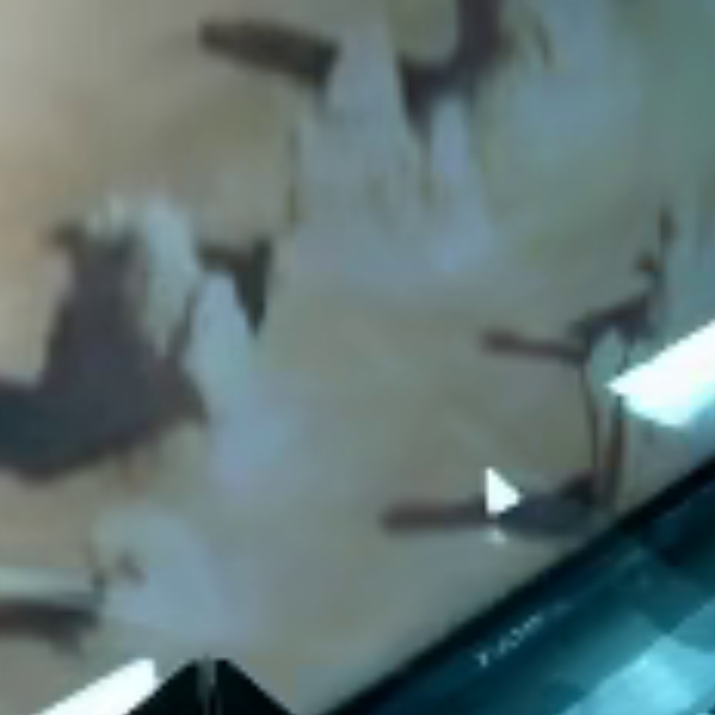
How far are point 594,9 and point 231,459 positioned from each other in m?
0.143

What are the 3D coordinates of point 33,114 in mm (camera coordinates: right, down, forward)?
(-57, -43, 263)

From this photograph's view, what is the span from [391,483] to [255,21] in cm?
12.7

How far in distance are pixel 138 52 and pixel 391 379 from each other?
113 mm

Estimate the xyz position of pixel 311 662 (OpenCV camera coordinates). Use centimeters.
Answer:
(-1.1, 7.7, 37.0)

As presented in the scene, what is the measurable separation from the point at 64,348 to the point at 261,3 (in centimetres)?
7.7

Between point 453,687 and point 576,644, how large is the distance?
50mm

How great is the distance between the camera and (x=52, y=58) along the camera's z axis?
26.2 cm

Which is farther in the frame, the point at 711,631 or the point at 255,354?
the point at 711,631

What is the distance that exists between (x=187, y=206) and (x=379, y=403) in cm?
8.5

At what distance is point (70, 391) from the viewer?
0.285 m

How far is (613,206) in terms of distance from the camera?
1.323 feet

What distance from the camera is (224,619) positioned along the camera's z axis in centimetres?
33.7

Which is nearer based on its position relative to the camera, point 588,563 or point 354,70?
point 354,70

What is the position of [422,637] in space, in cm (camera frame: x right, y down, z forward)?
(1.8, 7.7, 40.4)

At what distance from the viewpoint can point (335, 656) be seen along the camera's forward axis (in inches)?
14.85

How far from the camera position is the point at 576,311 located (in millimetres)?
407

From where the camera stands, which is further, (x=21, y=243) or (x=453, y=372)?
(x=453, y=372)

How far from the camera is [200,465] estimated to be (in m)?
0.318

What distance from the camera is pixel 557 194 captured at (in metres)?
0.384

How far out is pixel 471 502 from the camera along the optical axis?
0.401 meters
